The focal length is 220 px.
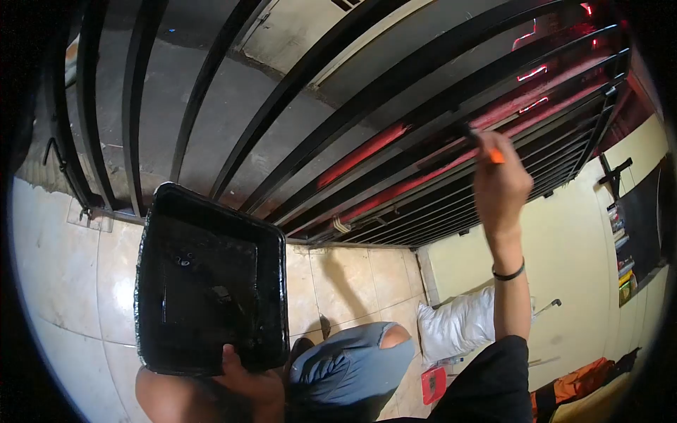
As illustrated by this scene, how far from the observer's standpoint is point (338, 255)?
995 mm

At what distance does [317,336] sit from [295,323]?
0.111 m

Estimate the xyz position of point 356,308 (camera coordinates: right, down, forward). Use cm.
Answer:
(5.4, 47.0, 94.2)

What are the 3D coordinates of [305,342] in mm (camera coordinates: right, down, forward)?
(-139, 472, 645)

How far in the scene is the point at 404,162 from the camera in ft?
1.353

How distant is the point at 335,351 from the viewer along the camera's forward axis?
38.7 centimetres

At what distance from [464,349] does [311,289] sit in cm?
105.1

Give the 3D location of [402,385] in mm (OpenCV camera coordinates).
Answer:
(341, 1064, 939)

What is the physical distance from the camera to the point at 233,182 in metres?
0.833

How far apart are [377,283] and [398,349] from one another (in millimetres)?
808

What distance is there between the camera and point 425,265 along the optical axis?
59.28 inches

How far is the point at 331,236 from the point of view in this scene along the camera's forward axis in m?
0.766

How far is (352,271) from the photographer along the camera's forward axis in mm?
1020

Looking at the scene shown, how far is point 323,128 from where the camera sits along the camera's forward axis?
31.6cm

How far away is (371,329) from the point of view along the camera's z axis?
382 mm

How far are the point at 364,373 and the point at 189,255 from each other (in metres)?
0.358

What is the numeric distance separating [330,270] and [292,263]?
0.634 feet
